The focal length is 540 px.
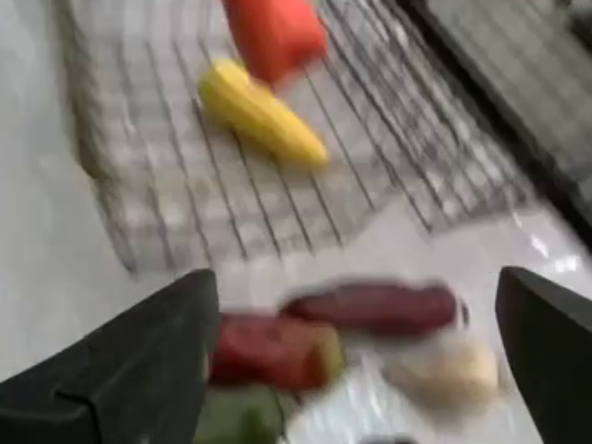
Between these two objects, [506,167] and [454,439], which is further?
[506,167]

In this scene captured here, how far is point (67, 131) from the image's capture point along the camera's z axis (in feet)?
1.31

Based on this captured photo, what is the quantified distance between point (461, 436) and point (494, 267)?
0.493 ft

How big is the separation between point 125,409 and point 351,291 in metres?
0.29

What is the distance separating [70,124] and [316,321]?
0.772 feet

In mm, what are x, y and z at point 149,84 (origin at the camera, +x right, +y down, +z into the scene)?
(-124, -117, 454)

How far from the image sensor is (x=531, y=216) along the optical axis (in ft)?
1.63

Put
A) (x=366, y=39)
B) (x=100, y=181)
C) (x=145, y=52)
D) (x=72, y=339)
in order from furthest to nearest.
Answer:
(x=366, y=39) > (x=145, y=52) > (x=100, y=181) > (x=72, y=339)

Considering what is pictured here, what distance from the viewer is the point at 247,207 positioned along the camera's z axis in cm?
40.4

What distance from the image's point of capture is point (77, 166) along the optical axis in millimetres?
383

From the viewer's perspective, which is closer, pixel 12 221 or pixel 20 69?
pixel 12 221

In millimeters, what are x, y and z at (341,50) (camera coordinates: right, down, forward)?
(48, -182, 566)

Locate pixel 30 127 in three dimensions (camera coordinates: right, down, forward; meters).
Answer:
(-0.193, -0.069, 0.391)

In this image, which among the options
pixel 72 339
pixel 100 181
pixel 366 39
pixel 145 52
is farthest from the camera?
pixel 366 39

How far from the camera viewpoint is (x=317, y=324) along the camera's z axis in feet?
1.08

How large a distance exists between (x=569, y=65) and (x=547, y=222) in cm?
242.2

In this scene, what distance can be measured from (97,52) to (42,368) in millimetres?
445

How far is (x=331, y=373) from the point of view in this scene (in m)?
0.32

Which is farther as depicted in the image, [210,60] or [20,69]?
[210,60]

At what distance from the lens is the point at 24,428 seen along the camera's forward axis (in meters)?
0.05

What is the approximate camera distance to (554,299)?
0.09 metres

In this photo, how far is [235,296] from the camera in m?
0.36

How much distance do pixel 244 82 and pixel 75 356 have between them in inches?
15.28
